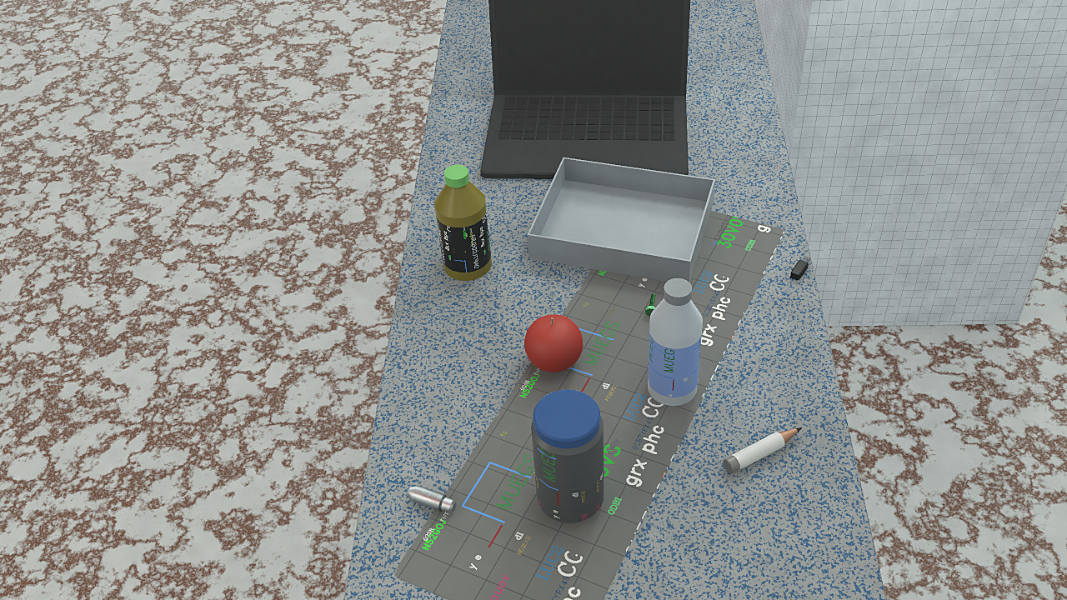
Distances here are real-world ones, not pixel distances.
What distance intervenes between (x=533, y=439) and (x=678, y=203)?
1.802 ft

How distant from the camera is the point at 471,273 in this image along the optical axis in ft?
4.754

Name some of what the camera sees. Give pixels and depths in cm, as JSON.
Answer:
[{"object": "jar", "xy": [568, 455], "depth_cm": 108.9}, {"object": "bottle", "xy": [463, 227], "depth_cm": 139.2}]

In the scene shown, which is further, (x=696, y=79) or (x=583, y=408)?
(x=696, y=79)

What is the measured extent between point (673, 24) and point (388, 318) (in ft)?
3.756

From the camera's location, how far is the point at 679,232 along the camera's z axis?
4.917 feet

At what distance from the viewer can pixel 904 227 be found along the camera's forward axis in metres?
2.253

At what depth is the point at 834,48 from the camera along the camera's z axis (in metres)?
1.967

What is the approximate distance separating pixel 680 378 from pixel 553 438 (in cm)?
23.1

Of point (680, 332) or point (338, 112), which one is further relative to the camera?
point (338, 112)

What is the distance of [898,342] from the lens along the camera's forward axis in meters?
2.420

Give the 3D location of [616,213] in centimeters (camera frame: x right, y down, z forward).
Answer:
(11.5, -12.0, 153.3)

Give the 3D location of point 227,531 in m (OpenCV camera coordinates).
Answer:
(-0.598, 0.451, 2.154)

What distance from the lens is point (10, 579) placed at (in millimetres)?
2100

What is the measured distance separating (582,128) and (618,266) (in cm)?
31.2

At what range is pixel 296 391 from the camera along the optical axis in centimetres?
240.6

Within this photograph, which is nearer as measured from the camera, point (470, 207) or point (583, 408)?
point (583, 408)

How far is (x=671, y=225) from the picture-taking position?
4.953 feet
